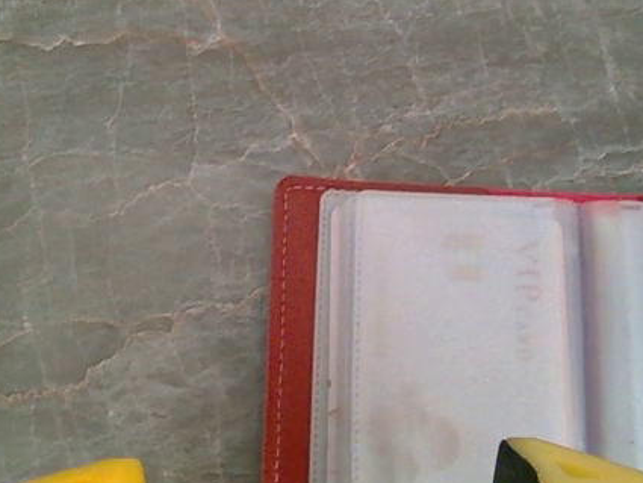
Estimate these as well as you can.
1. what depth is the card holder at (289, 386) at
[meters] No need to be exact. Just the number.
0.15
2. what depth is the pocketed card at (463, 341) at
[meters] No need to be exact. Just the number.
0.15
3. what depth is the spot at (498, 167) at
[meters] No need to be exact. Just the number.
0.17
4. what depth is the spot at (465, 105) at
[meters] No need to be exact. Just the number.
0.17
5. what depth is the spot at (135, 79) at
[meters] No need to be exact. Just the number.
0.16
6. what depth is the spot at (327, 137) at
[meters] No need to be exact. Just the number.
0.17
